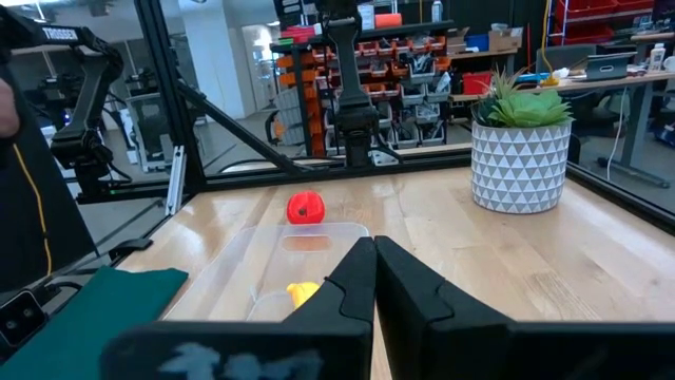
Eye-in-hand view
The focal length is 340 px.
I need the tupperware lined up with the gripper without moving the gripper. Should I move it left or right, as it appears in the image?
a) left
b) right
b) right
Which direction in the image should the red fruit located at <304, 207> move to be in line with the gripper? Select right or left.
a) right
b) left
a) right
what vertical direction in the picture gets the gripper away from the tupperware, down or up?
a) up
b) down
a) up
